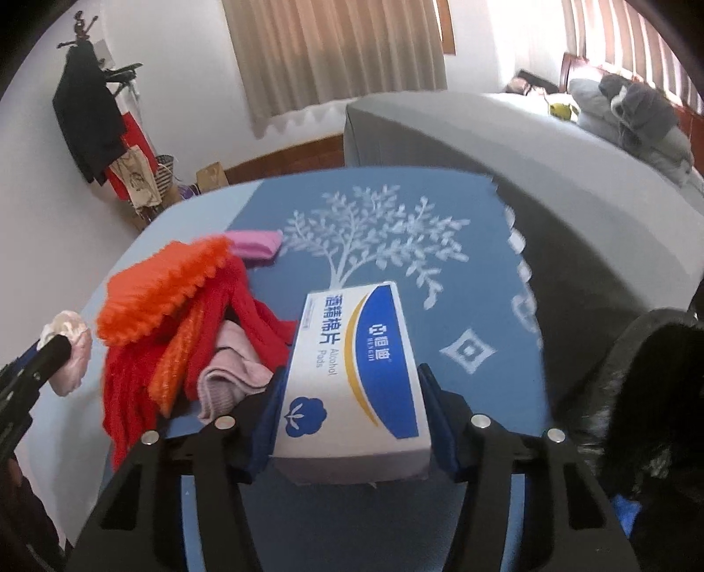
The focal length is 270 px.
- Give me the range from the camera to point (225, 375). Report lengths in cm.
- roughly 12.2 centimetres
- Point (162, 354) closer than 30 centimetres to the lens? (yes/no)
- yes
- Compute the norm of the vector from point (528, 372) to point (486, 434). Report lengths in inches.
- roughly 3.9 inches
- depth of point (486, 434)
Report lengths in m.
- roughly 0.064 metres
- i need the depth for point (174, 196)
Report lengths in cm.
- roughly 142.5 centimetres
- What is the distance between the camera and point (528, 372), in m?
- roughly 0.136 metres
